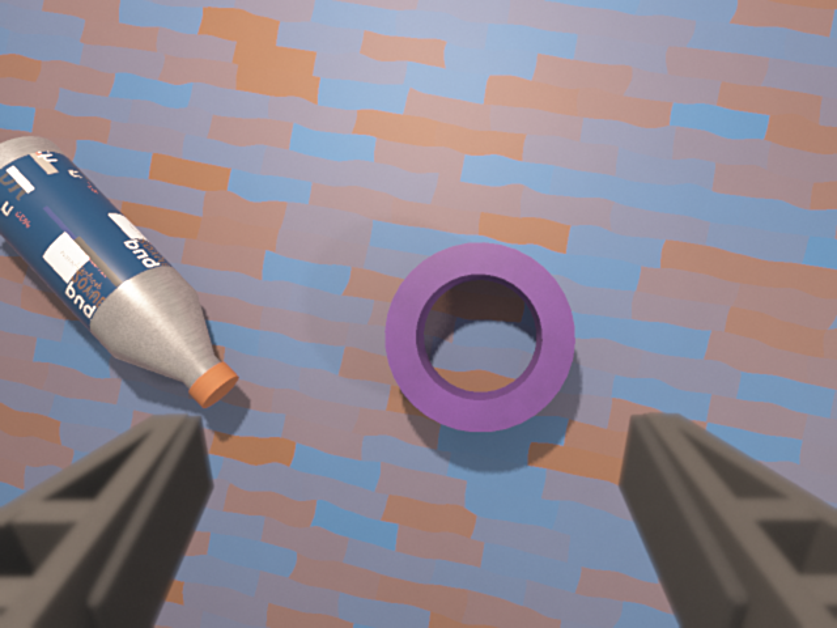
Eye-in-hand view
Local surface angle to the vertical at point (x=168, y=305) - 38°
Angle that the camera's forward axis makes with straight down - 7°
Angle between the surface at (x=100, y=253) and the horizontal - 29°
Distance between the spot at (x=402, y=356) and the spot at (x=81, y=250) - 0.210 m
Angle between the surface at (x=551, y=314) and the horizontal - 0°
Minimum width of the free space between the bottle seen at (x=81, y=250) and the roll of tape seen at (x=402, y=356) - 0.103 m
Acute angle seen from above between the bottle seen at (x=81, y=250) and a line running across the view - 45°
